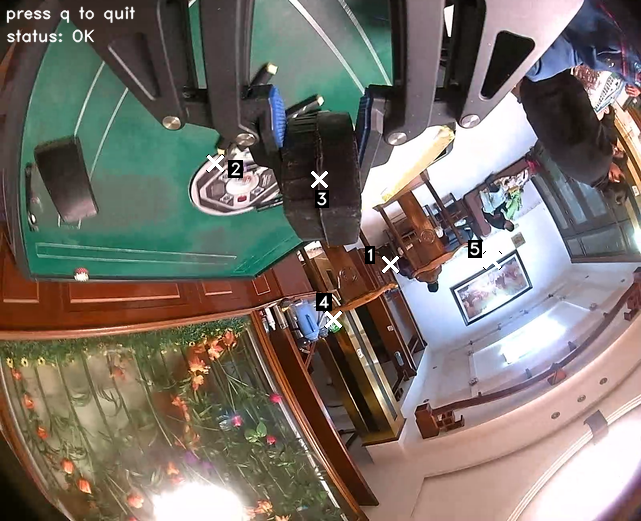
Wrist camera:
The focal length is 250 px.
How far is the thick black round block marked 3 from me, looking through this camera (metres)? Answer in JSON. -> {"result_m": 0.09}
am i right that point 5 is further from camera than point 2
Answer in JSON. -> {"result": true}
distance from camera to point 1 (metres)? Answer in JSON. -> {"result_m": 4.63}
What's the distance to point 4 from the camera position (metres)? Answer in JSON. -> {"result_m": 2.28}
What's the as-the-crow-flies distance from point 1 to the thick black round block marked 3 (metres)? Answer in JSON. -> {"result_m": 4.74}
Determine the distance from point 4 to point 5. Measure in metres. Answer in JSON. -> {"result_m": 4.18}
